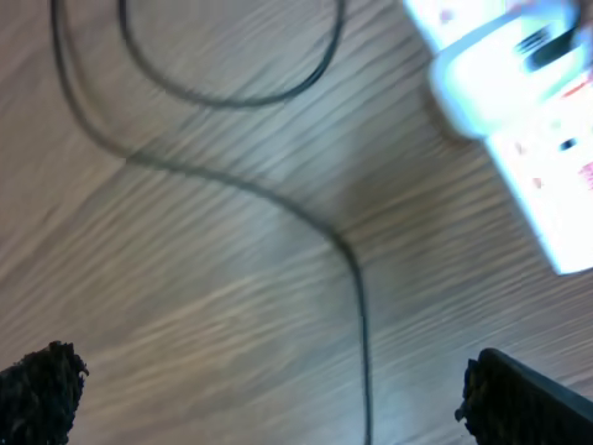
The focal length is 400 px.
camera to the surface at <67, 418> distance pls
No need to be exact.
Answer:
It's roughly 9 centimetres from the lens.
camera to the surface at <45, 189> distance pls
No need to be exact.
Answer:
It's roughly 30 centimetres from the lens.
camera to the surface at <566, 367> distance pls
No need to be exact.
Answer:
It's roughly 27 centimetres from the lens.
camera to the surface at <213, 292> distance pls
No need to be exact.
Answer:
It's roughly 30 centimetres from the lens.
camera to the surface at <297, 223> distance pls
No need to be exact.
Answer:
It's roughly 28 centimetres from the lens.
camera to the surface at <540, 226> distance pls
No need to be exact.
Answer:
It's roughly 24 centimetres from the lens.
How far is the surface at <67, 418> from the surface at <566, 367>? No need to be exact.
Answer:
That's roughly 30 centimetres.
